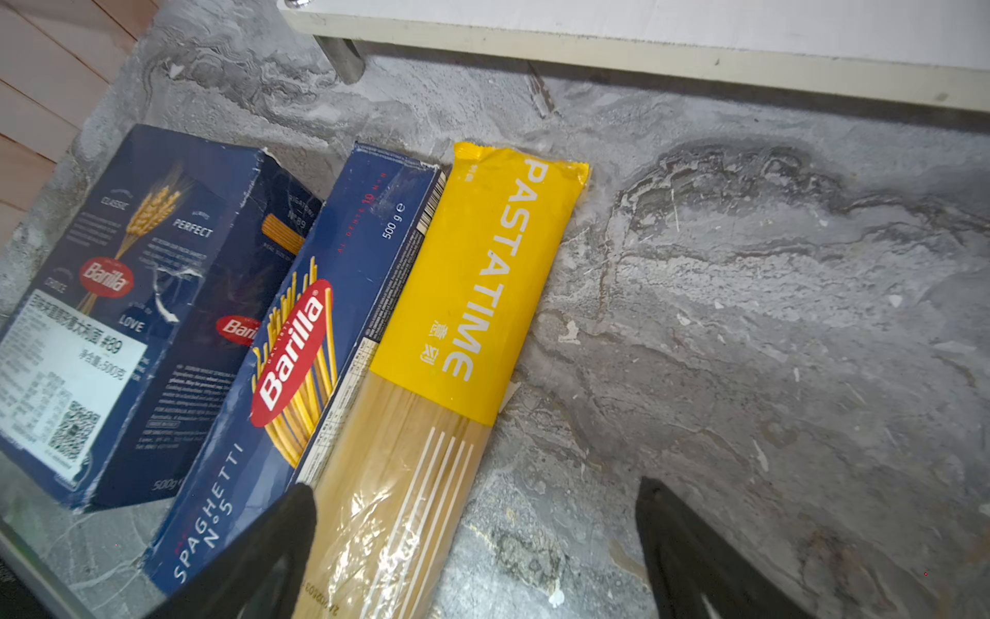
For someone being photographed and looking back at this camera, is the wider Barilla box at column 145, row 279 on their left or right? right
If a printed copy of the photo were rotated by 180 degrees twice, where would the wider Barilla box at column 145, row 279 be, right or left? left
